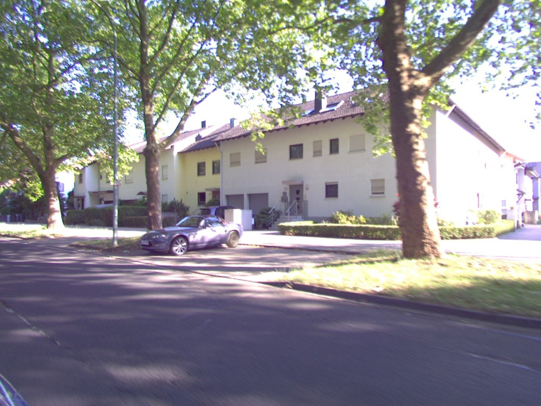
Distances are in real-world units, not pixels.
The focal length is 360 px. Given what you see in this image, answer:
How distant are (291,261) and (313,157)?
14.2m

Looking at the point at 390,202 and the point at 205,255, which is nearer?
the point at 205,255

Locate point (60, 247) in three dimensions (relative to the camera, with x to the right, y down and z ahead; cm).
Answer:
(-902, 185, 1602)

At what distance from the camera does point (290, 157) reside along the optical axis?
2508 cm

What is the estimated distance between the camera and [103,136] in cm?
2405

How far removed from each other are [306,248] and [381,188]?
9961 mm

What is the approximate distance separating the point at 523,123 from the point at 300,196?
1582 cm

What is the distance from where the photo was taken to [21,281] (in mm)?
8258

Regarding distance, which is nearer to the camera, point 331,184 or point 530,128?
point 530,128

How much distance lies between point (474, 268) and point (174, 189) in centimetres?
3054

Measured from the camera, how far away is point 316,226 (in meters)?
20.8

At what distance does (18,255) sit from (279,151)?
16433 millimetres

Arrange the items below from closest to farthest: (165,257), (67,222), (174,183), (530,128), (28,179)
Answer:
(530,128)
(165,257)
(174,183)
(67,222)
(28,179)

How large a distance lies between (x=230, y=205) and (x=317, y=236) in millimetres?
13149

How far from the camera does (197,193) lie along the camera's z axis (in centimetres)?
3405

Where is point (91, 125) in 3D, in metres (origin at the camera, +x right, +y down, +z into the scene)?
(-10.61, -4.48, 22.02)

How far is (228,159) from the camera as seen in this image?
95.4 feet

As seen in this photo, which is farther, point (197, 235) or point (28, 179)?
point (28, 179)

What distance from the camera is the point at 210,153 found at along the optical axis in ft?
108

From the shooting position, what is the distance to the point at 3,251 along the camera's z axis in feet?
47.8

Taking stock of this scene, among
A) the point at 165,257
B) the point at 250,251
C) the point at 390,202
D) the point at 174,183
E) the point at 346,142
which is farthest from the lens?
the point at 174,183

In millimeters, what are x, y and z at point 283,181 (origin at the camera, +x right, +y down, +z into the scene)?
(946, -1494, 25311)

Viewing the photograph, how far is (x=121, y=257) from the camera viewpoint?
1202cm
